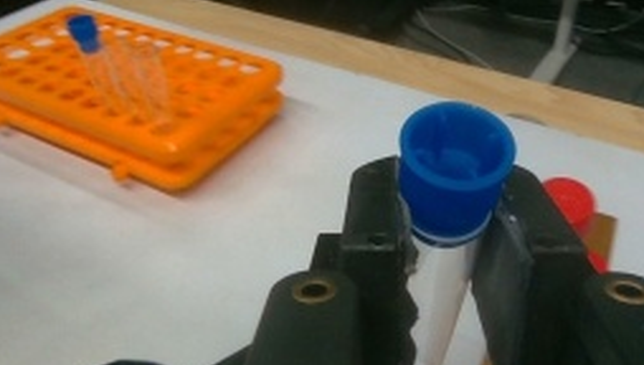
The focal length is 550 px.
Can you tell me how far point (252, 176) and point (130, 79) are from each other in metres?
0.102

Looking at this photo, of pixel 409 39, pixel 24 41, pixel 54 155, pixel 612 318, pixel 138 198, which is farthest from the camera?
pixel 409 39

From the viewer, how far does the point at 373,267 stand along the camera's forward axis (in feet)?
0.244

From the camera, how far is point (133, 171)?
15.23 inches

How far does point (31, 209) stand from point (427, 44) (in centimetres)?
162.4

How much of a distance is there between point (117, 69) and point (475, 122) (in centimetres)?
32.4

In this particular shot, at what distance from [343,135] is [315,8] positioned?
4.458 feet

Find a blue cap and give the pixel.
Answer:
(452, 178)

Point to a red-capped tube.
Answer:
(569,201)

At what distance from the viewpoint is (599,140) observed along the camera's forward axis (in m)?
0.431

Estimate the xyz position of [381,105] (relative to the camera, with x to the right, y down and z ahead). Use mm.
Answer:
(51, -65, 457)

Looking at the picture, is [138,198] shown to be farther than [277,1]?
No

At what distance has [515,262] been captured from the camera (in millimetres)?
74

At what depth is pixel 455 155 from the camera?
0.234 ft

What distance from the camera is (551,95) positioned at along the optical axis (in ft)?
1.601

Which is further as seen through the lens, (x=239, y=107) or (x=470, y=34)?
(x=470, y=34)

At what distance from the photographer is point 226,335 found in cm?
30.0

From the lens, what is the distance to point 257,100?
40.7 cm

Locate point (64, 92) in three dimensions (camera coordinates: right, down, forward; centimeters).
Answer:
(-18.1, -6.4, 41.4)
